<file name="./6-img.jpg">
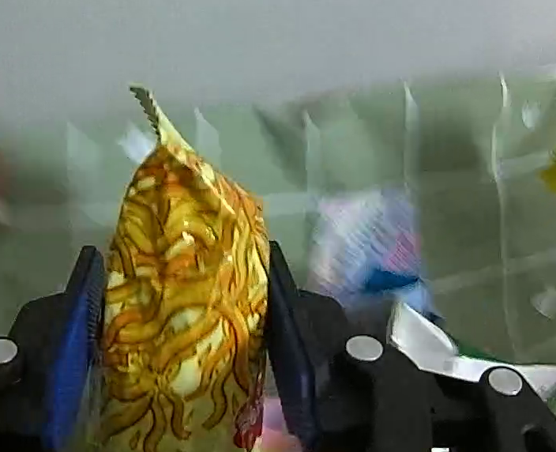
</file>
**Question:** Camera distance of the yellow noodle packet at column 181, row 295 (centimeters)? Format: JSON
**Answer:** {"value_cm": 9}

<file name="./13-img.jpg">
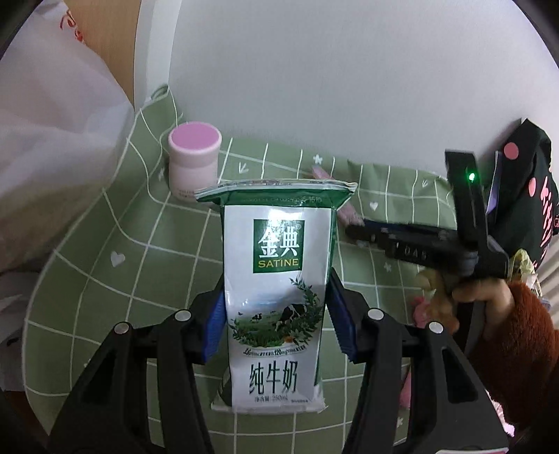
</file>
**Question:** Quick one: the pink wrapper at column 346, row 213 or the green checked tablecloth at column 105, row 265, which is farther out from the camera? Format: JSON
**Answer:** {"value": "pink wrapper"}

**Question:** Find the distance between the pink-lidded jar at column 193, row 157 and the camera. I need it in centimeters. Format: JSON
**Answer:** {"value_cm": 16}

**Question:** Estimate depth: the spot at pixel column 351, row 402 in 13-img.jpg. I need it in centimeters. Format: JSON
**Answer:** {"value_cm": 14}

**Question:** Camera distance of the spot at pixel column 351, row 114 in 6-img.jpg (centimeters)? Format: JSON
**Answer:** {"value_cm": 18}

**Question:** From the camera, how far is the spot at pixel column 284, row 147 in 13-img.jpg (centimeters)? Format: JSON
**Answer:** {"value_cm": 28}

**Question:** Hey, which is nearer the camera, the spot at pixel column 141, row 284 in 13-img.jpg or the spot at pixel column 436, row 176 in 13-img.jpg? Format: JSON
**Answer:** {"value": "spot at pixel column 141, row 284 in 13-img.jpg"}

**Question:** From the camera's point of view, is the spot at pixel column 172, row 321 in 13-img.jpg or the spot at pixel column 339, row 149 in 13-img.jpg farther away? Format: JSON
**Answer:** {"value": "spot at pixel column 339, row 149 in 13-img.jpg"}

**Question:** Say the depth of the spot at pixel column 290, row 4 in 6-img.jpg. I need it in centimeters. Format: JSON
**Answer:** {"value_cm": 14}

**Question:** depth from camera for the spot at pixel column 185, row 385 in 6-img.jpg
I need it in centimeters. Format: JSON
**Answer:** {"value_cm": 8}

